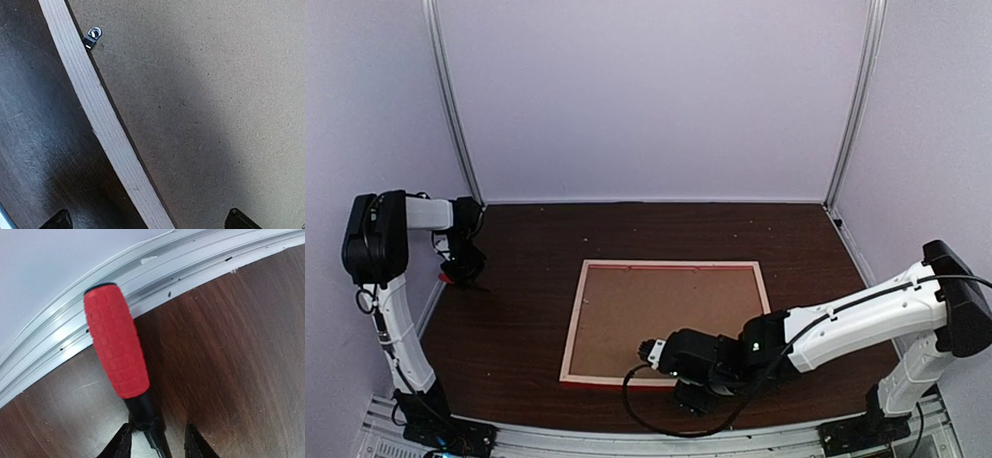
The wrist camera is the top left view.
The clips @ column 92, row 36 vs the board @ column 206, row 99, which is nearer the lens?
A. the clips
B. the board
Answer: A. the clips
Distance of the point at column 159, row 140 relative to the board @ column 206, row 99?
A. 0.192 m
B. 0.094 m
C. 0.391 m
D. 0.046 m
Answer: D. 0.046 m
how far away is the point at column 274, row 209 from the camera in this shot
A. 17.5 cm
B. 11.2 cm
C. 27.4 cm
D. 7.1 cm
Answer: A. 17.5 cm
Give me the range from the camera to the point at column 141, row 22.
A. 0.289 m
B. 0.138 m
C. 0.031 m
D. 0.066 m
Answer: B. 0.138 m
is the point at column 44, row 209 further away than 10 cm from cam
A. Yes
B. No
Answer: A. Yes
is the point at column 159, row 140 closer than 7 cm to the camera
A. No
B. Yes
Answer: A. No
